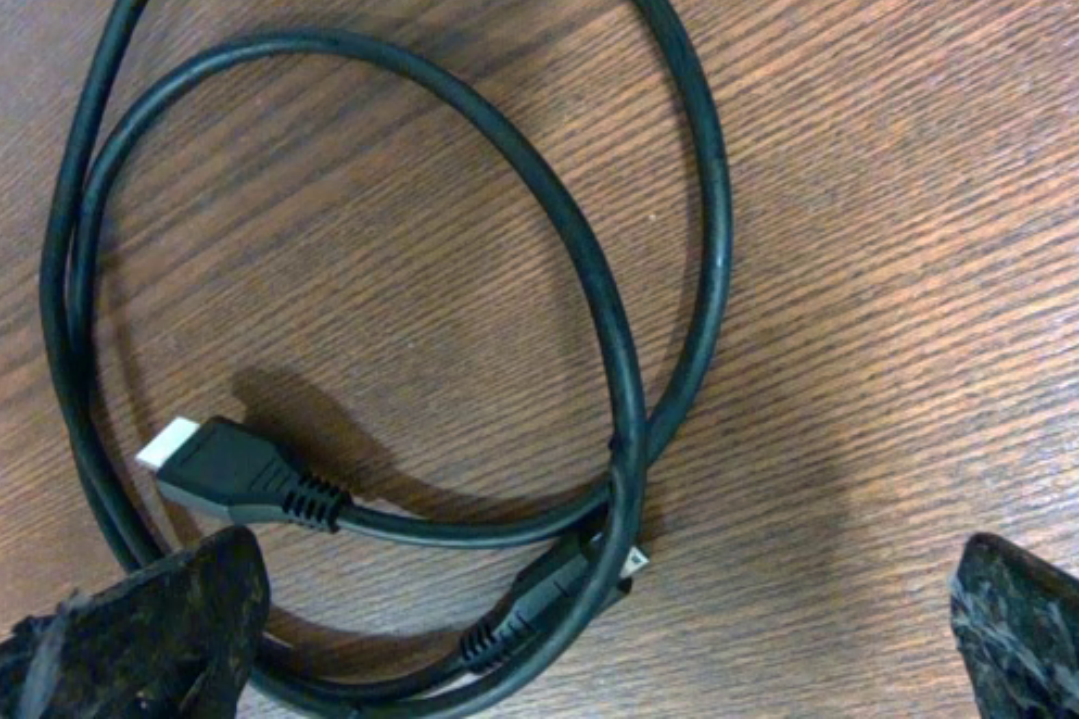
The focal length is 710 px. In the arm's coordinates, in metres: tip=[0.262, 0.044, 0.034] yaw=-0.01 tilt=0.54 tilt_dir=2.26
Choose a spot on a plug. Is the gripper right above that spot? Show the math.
Plug: pixel (229, 476)
Where the gripper would land: (695, 500)
Error right in the picture ≈ -0.107 m
Error up in the picture ≈ -0.003 m
Picture right, in the arm's axes = (cos(yaw), sin(yaw)) = (cos(-0.01), sin(-0.01)) = (1.000, -0.010)
Picture up, in the arm's axes = (-sin(yaw), cos(yaw)) = (0.010, 1.000)
Move = error right * picture right + error up * picture up = -0.107 * (1.000, -0.010) + (-0.003) * (0.010, 1.000) = (-0.107, -0.002) m
New position = tip + move = (0.262, 0.044) + (-0.107, -0.002) = (0.155, 0.042) m
Distance to move = sqrt((-0.107)^2 + (-0.002)^2) = 0.107 m
Lined up (within 0.02 m)? 0.107 >= 0.02, so no
